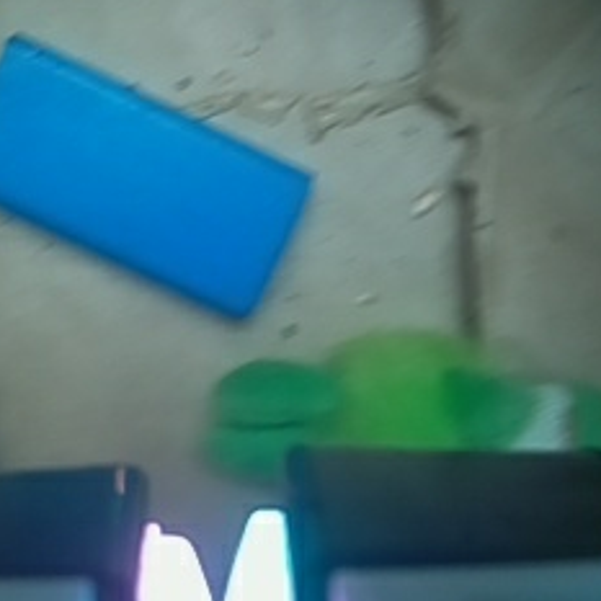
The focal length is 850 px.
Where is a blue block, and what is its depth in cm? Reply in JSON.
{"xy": [76, 150], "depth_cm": 15.9}
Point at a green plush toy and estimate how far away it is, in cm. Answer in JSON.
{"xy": [403, 388], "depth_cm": 16.0}
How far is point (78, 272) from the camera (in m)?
0.175
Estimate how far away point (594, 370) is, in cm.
16.1
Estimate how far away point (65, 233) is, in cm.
16.1
